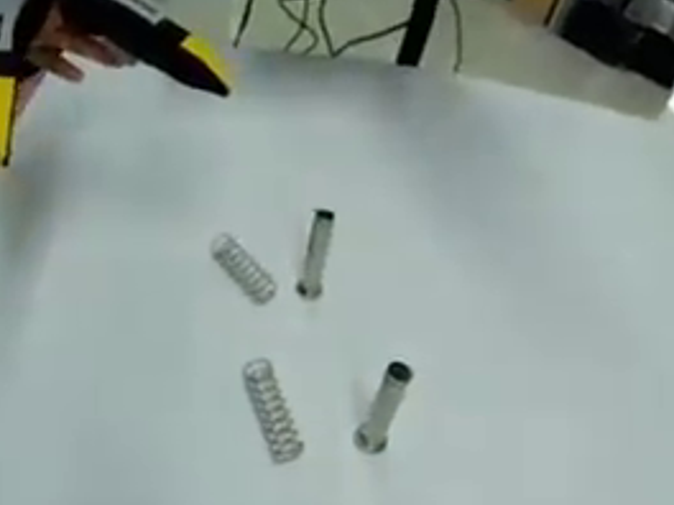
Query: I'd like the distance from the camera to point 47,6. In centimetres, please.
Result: 28.8
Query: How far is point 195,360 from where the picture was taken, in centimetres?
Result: 27.5
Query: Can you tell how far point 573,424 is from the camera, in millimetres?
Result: 284
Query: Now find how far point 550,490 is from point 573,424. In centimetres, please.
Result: 5.2
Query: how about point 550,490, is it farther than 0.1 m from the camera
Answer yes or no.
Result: yes
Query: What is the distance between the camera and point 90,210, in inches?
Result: 13.9
